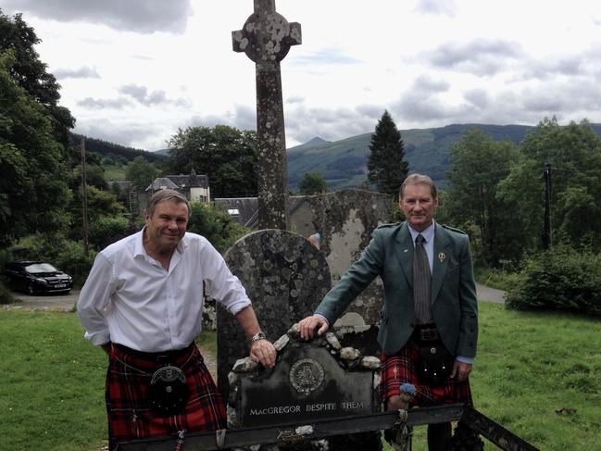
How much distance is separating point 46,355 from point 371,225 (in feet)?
18.5

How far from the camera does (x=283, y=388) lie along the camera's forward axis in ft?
12.8

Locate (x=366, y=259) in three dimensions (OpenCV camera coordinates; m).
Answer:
(0.45, 0.23, 4.09)

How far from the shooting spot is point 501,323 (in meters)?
13.0

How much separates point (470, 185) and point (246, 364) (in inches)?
2386

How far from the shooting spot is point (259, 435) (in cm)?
326

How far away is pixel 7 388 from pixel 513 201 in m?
53.7

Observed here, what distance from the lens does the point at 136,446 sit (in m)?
3.23

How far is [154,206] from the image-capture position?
3.76 metres

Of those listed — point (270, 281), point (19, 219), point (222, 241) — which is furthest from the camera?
point (222, 241)

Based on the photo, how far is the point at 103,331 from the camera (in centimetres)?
403

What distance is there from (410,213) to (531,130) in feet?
193

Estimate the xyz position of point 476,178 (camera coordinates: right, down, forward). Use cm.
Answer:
(1816, -488, 6169)

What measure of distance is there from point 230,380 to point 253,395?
7.4 inches

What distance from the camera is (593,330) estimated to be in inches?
472

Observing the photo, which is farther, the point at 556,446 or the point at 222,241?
the point at 222,241

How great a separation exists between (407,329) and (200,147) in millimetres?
72369

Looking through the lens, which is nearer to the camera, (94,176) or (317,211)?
(317,211)

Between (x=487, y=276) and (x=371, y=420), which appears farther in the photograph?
(x=487, y=276)

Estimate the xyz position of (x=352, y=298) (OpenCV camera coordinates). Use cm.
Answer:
(35, 50, 407)

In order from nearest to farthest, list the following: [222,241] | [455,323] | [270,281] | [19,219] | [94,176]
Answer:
1. [455,323]
2. [270,281]
3. [19,219]
4. [222,241]
5. [94,176]

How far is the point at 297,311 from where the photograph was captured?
5637 millimetres

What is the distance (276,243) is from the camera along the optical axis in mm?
5527
